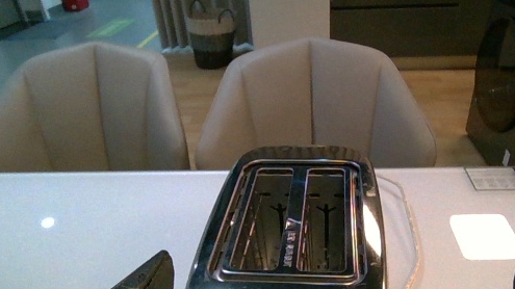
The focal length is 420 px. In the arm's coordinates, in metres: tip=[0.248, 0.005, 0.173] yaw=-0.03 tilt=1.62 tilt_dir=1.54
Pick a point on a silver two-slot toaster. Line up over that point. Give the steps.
Silver two-slot toaster: pixel (289, 276)
Spot straight below the gripper: below the image
Gap right in the image ≈ -0.027 m
Gap up in the image ≈ 0.161 m
Image right, in the arm's axes = (cos(yaw), sin(yaw)) = (cos(-0.03), sin(-0.03)) = (1.000, -0.030)
Image up, in the arm's axes = (-sin(yaw), cos(yaw)) = (0.030, 1.000)
Move = gap right · image right + gap up · image up = -0.027 · (1.000, -0.030) + 0.161 · (0.030, 1.000) = (-0.022, 0.162) m
Goal = tip + move = (0.248, 0.005) + (-0.022, 0.162) = (0.226, 0.167) m
Length of the move = √((-0.022)² + 0.162²) = 0.163 m
Lined up before the move (within 0.02 m)? 0.163 ≥ 0.02, so no
